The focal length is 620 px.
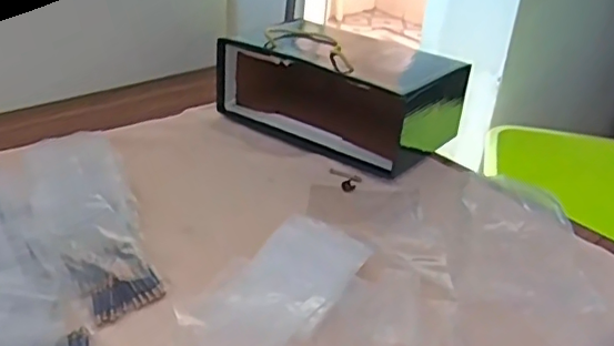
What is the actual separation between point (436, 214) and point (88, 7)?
69.5cm

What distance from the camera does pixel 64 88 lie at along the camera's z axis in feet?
3.239

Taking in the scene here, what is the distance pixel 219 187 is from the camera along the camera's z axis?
0.663 metres

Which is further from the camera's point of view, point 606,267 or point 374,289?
point 606,267

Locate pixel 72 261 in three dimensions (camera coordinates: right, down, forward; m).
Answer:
(-0.195, 0.073, 0.518)

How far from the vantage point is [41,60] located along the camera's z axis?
3.233 ft

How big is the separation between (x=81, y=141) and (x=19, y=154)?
0.067 metres

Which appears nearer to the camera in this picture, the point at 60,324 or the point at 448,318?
the point at 60,324

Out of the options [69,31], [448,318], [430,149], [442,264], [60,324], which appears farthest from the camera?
[69,31]

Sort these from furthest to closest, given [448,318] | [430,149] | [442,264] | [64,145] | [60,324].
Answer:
1. [430,149]
2. [64,145]
3. [442,264]
4. [448,318]
5. [60,324]

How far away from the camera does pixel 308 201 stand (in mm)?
664

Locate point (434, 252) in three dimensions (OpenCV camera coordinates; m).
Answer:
(0.121, 0.075, 0.591)

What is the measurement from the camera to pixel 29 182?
595mm

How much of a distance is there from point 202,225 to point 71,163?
0.481ft

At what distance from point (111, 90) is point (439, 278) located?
0.659 m

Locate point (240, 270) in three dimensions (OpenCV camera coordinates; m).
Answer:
(-0.057, 0.084, 0.538)

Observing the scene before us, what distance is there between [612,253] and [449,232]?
0.163 m

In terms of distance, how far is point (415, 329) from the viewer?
0.498 metres

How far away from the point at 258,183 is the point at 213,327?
9.09 inches

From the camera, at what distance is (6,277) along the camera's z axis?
484 millimetres

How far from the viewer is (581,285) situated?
0.549 m

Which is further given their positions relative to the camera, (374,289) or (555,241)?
(555,241)

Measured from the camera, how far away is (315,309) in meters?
0.502
